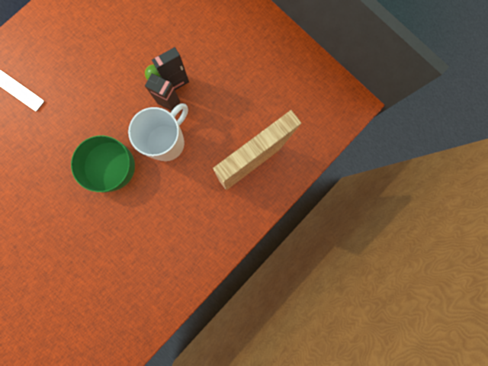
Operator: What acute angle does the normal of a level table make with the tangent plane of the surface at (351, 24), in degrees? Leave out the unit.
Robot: 0
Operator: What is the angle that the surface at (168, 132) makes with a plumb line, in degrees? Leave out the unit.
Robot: 90
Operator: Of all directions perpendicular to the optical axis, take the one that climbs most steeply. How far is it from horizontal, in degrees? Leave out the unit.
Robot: 5
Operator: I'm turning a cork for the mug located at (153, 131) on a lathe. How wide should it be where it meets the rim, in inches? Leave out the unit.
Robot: 3.4
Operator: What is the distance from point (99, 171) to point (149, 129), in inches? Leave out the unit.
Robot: 5.5
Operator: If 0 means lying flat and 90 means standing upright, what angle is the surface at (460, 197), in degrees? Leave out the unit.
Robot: 90
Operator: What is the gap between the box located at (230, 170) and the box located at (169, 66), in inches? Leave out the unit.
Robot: 8.5
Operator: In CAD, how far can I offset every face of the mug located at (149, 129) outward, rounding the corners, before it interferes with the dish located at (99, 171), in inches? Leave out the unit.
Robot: 1.1
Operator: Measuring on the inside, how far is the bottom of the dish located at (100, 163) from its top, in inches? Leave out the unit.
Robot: 1.6
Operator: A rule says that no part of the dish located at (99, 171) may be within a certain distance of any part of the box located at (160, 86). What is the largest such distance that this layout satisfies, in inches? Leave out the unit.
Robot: 4.4
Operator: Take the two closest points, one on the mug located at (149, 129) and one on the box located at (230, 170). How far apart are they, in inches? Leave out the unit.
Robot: 3.8
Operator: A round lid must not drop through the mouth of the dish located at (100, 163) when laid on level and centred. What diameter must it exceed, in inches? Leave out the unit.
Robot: 4.3
